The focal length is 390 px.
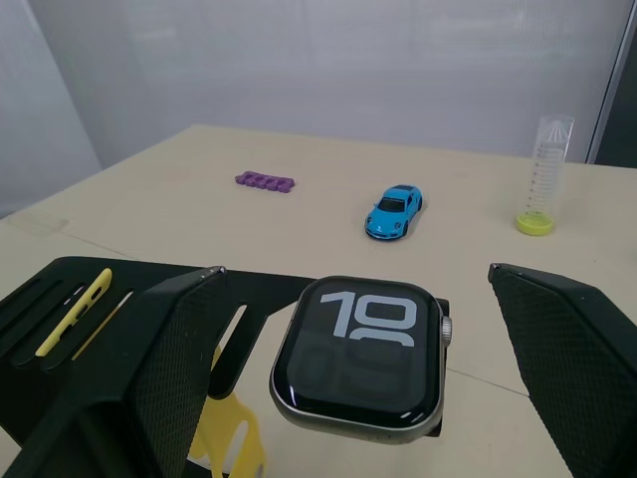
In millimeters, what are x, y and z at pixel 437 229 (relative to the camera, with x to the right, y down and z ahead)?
(133, -13, 437)

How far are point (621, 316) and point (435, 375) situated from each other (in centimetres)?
3.6

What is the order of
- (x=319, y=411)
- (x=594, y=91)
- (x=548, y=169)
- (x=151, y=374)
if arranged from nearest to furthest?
(x=151, y=374)
(x=319, y=411)
(x=548, y=169)
(x=594, y=91)

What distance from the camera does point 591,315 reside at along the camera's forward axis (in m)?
0.07

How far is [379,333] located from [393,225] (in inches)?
13.15

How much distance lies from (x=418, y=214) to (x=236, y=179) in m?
0.28

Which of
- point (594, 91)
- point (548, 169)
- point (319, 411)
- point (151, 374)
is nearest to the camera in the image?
point (151, 374)

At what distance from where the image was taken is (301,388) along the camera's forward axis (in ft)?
0.28

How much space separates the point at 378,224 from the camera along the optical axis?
1.395ft

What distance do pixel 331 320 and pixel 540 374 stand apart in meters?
0.05

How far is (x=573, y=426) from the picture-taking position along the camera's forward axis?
72mm

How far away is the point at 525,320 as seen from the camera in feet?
0.29

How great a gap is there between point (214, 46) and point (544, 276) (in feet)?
3.28

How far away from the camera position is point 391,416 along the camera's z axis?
0.08 metres

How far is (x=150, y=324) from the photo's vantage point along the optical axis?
6.6 centimetres

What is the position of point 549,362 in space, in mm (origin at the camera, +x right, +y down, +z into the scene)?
(46, 24, 78)

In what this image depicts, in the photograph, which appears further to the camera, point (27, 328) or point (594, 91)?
point (594, 91)

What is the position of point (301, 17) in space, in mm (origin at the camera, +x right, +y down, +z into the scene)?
(-33, -453, 790)

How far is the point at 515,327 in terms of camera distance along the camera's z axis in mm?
94

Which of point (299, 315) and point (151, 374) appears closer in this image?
point (151, 374)

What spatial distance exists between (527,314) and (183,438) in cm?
7.6

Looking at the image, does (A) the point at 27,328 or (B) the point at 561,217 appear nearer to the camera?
(A) the point at 27,328

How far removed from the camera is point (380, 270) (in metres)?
0.39
